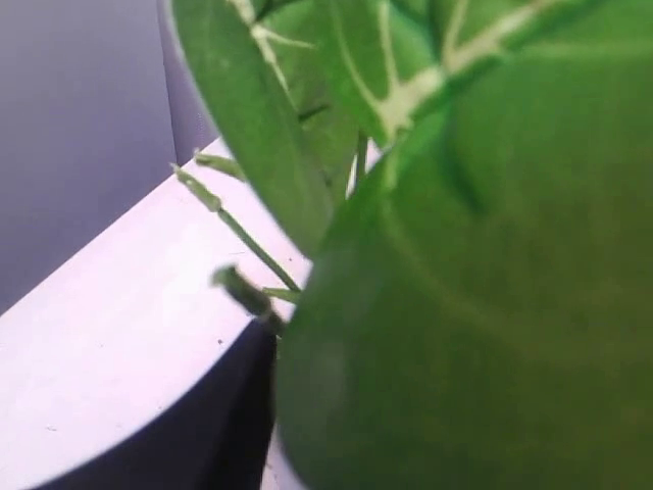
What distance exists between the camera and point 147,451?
2.63 inches

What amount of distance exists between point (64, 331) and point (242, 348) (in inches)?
12.17

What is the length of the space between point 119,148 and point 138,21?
0.234 m

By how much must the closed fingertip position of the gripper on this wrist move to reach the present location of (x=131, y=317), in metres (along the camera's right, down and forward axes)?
(-0.143, 0.038, 0.249)

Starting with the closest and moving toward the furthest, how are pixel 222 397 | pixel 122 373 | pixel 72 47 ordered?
pixel 222 397 < pixel 122 373 < pixel 72 47

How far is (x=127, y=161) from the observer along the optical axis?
0.954 metres

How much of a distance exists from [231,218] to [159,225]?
66 mm

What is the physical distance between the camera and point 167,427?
7.4 cm

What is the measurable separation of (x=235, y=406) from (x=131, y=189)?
96.4 cm

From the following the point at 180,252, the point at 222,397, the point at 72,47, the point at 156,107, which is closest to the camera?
the point at 222,397

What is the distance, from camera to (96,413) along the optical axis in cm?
29.9

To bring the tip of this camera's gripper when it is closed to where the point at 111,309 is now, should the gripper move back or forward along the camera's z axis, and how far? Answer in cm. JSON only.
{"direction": "forward", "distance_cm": 25.6}

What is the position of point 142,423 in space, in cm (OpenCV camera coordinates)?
(-10.6, 11.7, 29.5)

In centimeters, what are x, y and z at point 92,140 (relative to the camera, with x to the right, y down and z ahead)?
(-39.0, -13.7, 85.1)

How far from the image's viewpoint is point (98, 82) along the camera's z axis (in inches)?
33.47

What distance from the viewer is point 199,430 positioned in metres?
0.072

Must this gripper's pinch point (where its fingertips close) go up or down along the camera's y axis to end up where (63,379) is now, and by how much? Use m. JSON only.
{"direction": "down", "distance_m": 0.067}

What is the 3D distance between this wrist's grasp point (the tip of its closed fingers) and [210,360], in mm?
236

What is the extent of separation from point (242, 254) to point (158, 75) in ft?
2.310

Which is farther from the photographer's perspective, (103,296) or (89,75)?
(89,75)

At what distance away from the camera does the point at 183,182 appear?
554mm

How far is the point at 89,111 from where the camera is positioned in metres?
0.837

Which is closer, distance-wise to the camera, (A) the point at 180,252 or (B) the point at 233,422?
(B) the point at 233,422

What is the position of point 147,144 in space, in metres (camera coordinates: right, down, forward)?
(-0.355, -0.155, 1.009)

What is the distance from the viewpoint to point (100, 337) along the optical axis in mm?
352

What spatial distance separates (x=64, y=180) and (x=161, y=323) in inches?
21.40

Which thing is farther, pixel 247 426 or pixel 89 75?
pixel 89 75
